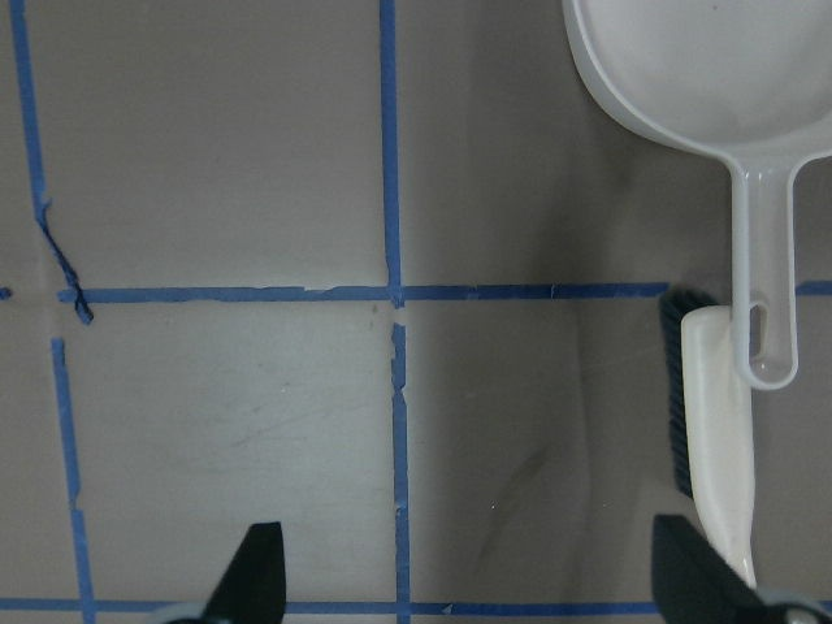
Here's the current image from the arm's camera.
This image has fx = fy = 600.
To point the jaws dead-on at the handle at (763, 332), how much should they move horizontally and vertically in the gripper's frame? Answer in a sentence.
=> The sideways and vertical offset from the gripper's axis to the handle at (763, 332) is 174 millimetres right and 28 millimetres up.
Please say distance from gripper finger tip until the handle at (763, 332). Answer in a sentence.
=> The distance from the fingertips to the handle at (763, 332) is 248 millimetres.
